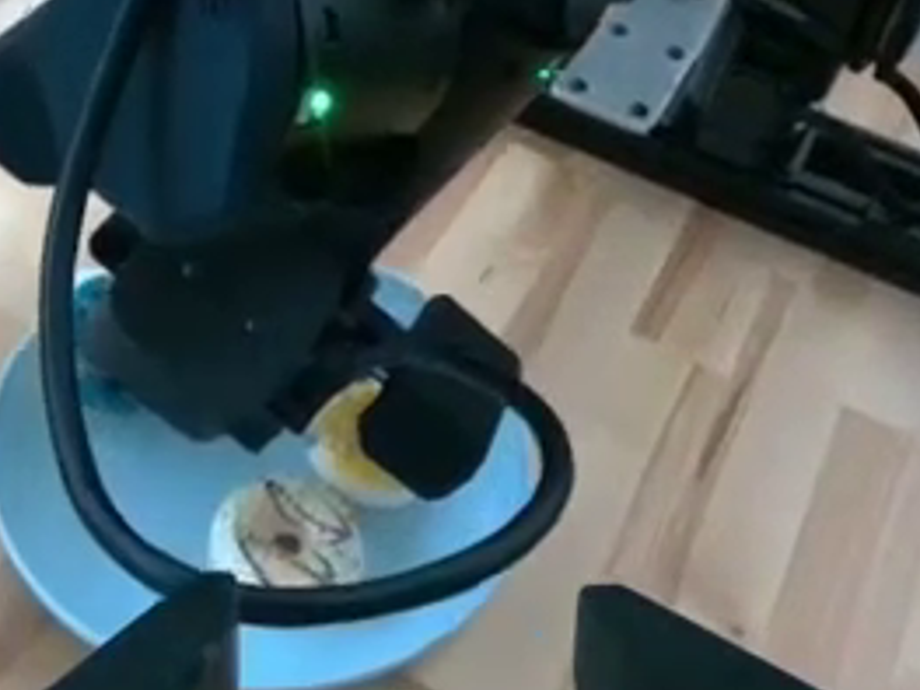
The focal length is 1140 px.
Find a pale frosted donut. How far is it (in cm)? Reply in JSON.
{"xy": [285, 527], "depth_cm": 36.4}
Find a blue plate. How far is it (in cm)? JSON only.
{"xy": [166, 474], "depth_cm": 39.2}
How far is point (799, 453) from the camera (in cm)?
43.2
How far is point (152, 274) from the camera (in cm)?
27.4
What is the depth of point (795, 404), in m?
0.447
